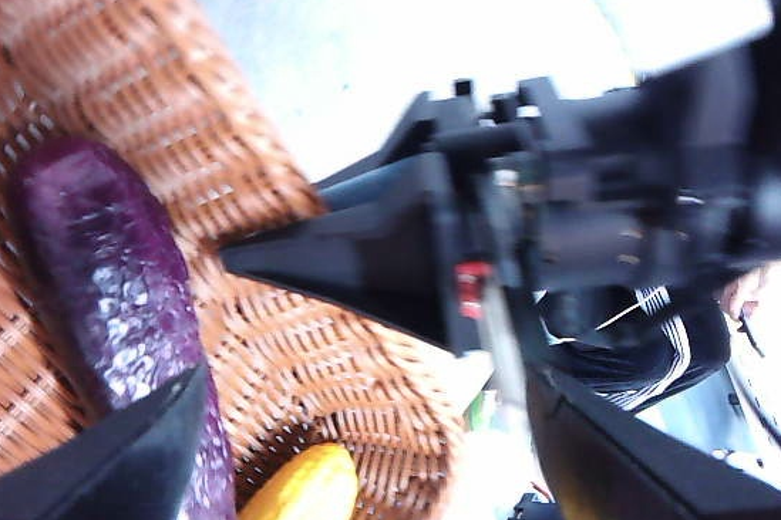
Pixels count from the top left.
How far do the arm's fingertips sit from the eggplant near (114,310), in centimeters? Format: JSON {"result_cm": 10.4}
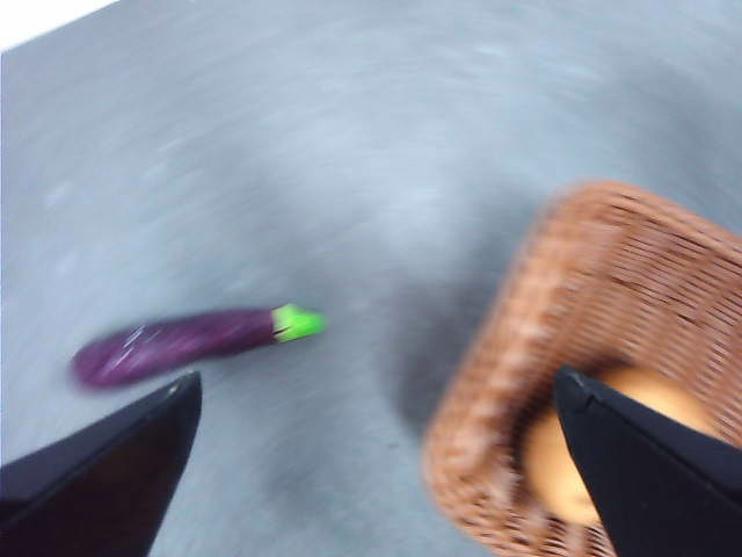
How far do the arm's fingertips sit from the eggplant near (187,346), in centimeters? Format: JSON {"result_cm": 26.8}
